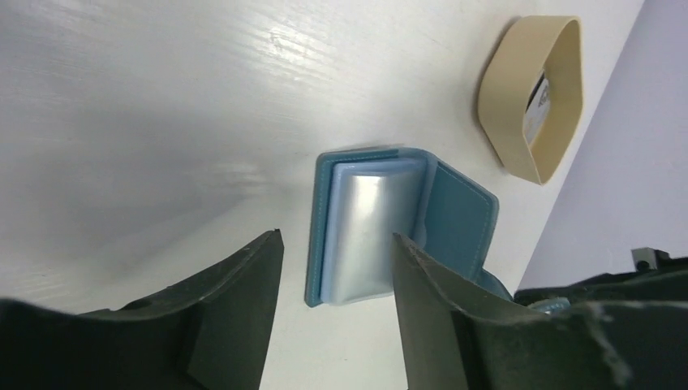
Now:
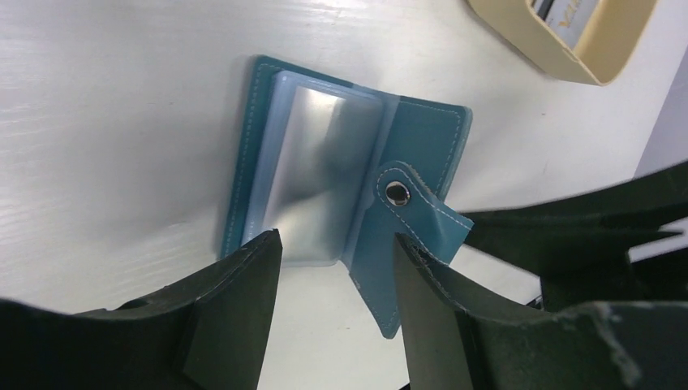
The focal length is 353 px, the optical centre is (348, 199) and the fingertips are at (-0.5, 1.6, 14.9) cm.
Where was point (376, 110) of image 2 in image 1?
[417, 175]
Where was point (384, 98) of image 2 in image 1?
[424, 159]
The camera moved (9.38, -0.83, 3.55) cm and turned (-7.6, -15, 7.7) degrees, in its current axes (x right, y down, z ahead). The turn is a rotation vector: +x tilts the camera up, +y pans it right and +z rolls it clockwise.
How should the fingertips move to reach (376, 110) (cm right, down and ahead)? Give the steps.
Match in image 1: (417, 175)
Lens distortion: small
With the camera's turn undone = (417, 175) rotated by (7.6, 15, -7.7) degrees = (515, 106)
Shift in x = 515 - 376 = 139 px
Pixels from centre = 515 - 348 = 167 px
Depth = (focal length * move right - pixels from centre * move ahead) / shift = (353 * 9.38 - 167 * 3.55) / 139 = (3311.14 - 592.85) / 139 = 2718.29 / 139 = 19.6 cm
Right of the camera = (x - centre x) * depth / focal length = (376 - 348) * 19.6 / 353 = 1.6 cm
Down from the camera = (y - centre y) * depth / focal length = (110 - 199) * 19.6 / 353 = -4.9 cm
Offset = (right, down, depth) - fingertips = (1.6, -4.9, 19.6) - (-0.5, 1.6, 14.9) = (2.1, -6.5, 4.7) cm
Between the fingers? no
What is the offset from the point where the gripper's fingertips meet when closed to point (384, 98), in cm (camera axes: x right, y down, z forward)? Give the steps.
Match in image 1: (424, 159)
Lens distortion: small
With the camera's turn undone = (424, 159) rotated by (7.6, 15, -7.7) degrees = (522, 86)
Shift in x = 522 - 384 = 138 px
Pixels from centre = 522 - 348 = 174 px
Depth = (focal length * move right - pixels from centre * move ahead) / shift = (353 * 9.38 - 174 * 3.55) / 138 = (3311.14 - 617.7) / 138 = 2693.44 / 138 = 19.5 cm
Right of the camera = (x - centre x) * depth / focal length = (384 - 348) * 19.5 / 353 = 2.0 cm
Down from the camera = (y - centre y) * depth / focal length = (98 - 199) * 19.5 / 353 = -5.6 cm
Offset = (right, down, depth) - fingertips = (2.0, -5.6, 19.5) - (-0.5, 1.6, 14.9) = (2.5, -7.2, 4.6) cm
Between the fingers? no
